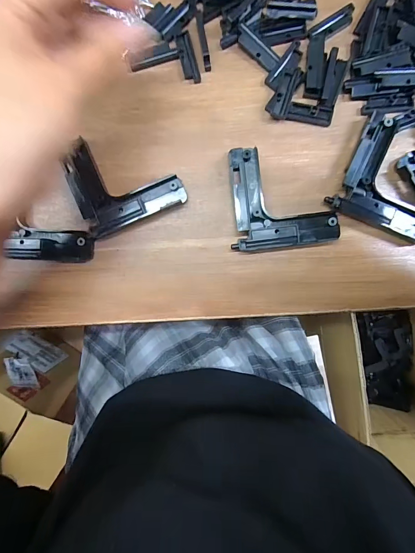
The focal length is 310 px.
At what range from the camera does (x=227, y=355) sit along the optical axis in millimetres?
352

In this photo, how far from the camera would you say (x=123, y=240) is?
238 millimetres

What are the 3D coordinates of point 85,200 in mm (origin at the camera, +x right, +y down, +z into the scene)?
(-87, -54, 221)

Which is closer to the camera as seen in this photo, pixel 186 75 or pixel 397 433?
pixel 186 75

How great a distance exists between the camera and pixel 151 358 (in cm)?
36.1

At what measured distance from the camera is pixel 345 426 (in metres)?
0.579

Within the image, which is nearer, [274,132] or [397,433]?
[274,132]

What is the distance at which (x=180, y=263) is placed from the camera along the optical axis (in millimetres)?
237

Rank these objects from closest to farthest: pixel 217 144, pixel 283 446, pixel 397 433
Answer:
pixel 283 446, pixel 217 144, pixel 397 433

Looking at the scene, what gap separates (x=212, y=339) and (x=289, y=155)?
225 millimetres

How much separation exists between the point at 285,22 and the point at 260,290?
19.3cm

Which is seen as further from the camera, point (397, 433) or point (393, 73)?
point (397, 433)

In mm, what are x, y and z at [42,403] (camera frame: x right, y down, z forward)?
(-413, 318, 774)

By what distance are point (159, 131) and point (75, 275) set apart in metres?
0.127

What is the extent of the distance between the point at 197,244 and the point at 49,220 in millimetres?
114

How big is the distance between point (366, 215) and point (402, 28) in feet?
0.429

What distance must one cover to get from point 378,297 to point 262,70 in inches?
7.45

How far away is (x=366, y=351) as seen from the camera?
764mm

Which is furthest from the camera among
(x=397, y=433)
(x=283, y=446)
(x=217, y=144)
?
(x=397, y=433)

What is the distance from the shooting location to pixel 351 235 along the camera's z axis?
0.228 metres

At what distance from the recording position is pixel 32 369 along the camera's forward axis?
765mm

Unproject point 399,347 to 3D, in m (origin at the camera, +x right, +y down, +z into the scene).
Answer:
(0.472, 0.173, 0.758)

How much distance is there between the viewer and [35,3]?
0.139 m
